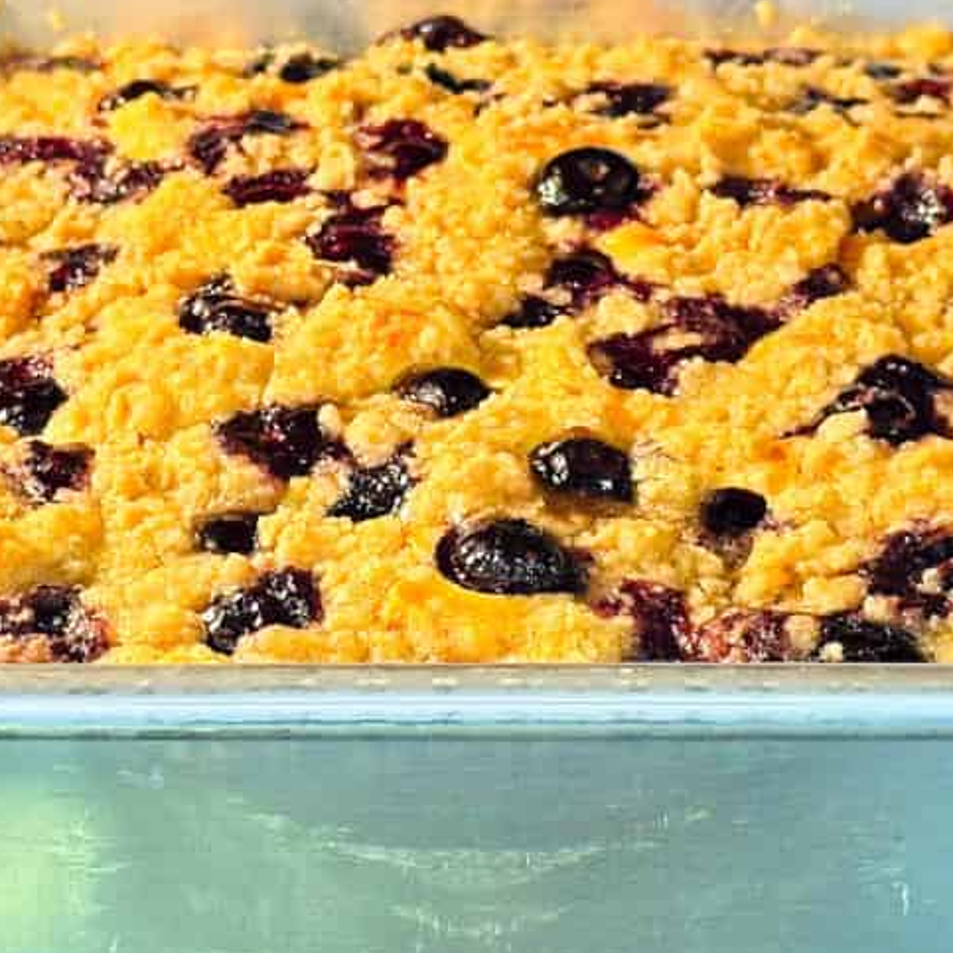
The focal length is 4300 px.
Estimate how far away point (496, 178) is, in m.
0.562
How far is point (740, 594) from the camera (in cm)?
48.8
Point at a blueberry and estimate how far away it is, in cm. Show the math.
Location: (508, 559)
Edge pixels: (437, 551), (585, 571)
Apparent size = sqrt((585 - 437)^2 + (571 - 551)^2) = 149 px
Real size ≈ 1.7 cm
Depth = focal length * real size / apparent size = 4300 * 1.7 / 149 = 49.1 cm
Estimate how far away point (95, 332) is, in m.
0.536
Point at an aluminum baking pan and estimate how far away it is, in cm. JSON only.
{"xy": [506, 768], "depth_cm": 43.8}
